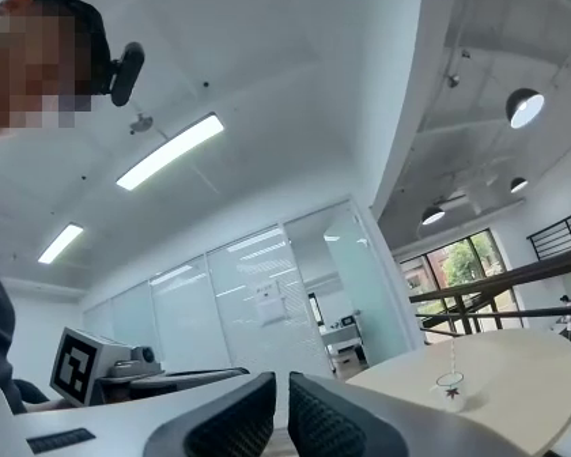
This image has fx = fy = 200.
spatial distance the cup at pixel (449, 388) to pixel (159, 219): 3.54 meters
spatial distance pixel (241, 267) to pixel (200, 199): 1.23 meters
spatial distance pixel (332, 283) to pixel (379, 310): 2.79 meters
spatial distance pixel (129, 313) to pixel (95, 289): 1.16 meters
